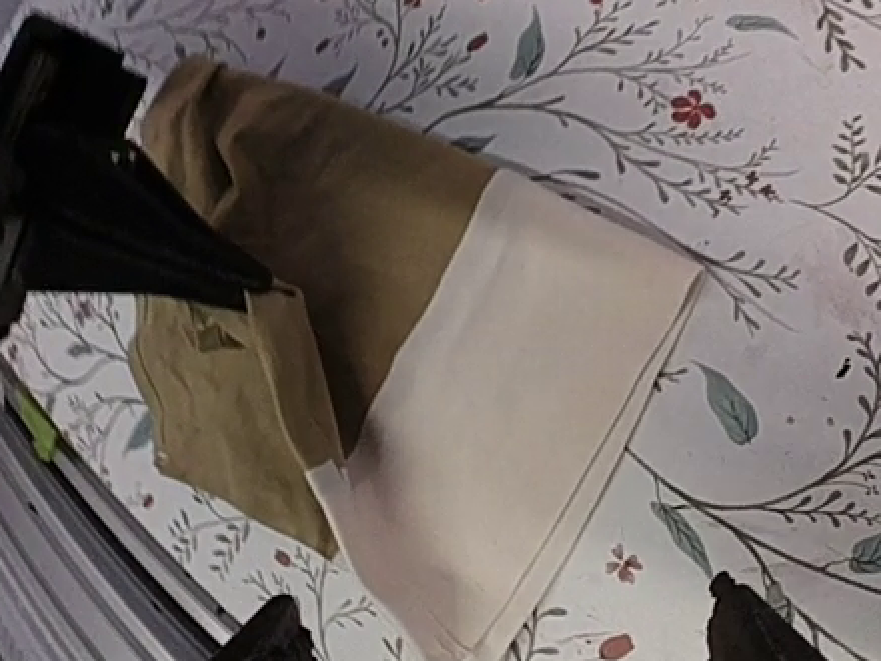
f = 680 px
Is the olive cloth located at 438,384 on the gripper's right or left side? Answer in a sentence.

Measured against the claw, the olive cloth located at 438,384 lies left.

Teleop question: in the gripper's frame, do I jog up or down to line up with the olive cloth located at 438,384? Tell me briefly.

Go down.

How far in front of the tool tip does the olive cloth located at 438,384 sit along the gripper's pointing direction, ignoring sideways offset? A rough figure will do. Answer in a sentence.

The approach depth from the fingertips to the olive cloth located at 438,384 is about 12 centimetres.

